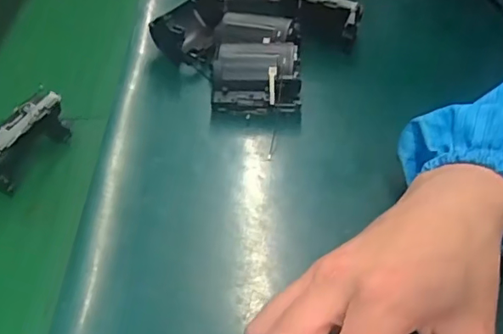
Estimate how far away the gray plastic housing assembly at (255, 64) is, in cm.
42.1
